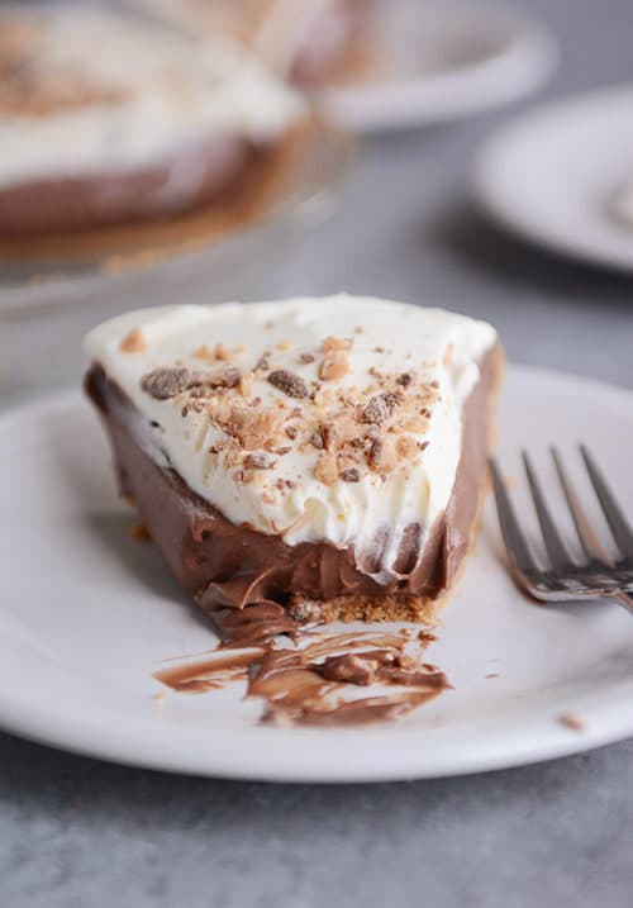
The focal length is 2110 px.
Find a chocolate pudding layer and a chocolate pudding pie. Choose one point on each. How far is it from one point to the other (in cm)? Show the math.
Chocolate pudding layer: at (291, 566), depth ≈ 45.7 cm
Chocolate pudding pie: at (301, 451), depth ≈ 45.5 cm
Offset across the image ≈ 2.5 cm
Depth offset = 45.7 - 45.5 = 0.2 cm
Total distance = sqrt(offset across the image^2 + depth offset^2) = sqrt(2.5^2 + 0.2^2) = 2.5 cm
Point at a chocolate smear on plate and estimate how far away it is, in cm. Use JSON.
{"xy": [312, 668], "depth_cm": 43.8}
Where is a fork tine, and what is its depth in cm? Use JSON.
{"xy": [546, 519], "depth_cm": 49.2}
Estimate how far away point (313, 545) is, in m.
0.454
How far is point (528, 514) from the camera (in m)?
0.505
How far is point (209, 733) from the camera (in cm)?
40.3
